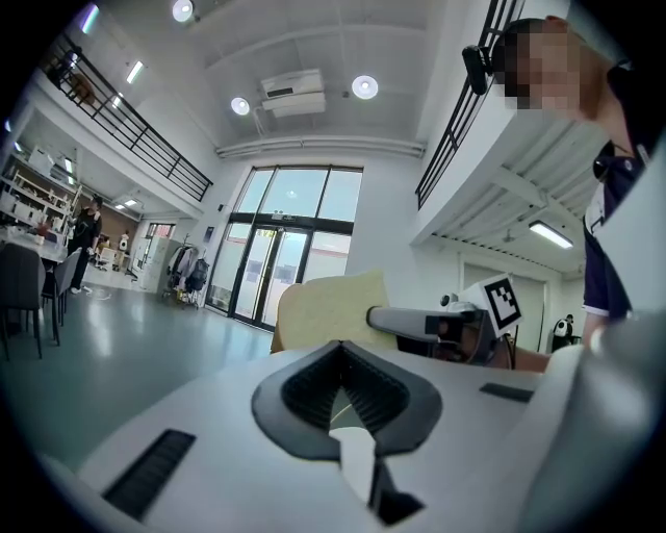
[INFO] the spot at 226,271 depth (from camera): 363.3 centimetres
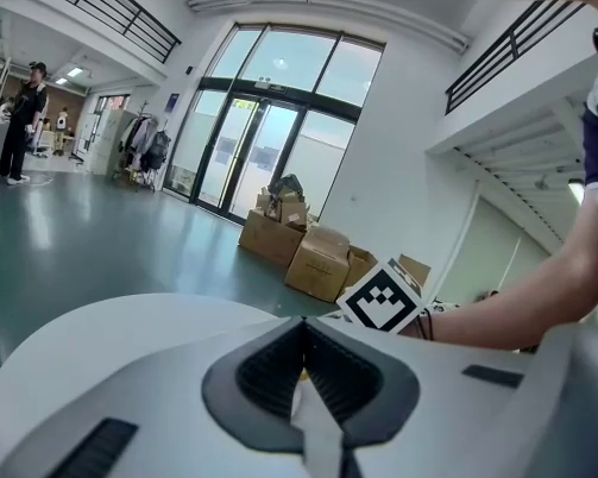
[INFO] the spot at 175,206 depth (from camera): 281.5 centimetres
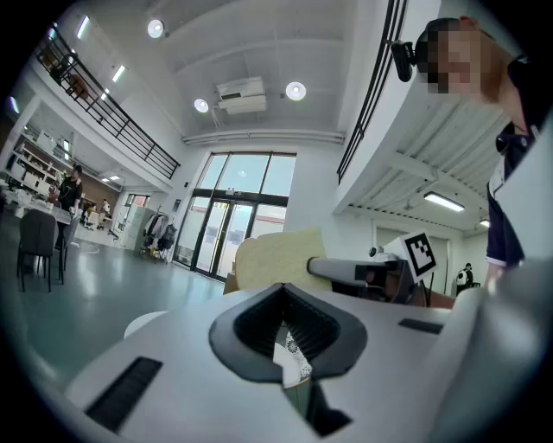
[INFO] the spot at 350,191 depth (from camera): 200.9 centimetres
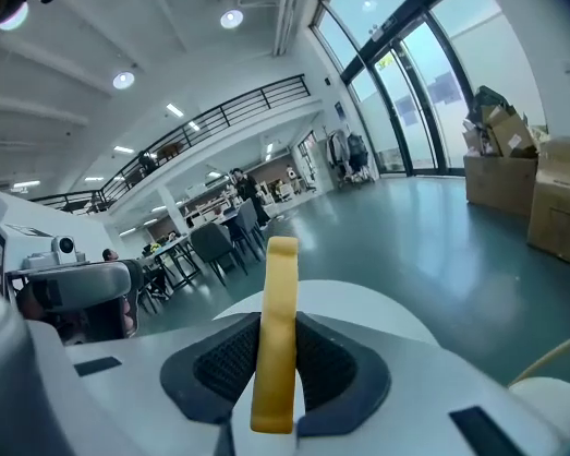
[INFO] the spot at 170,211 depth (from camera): 417.7 centimetres
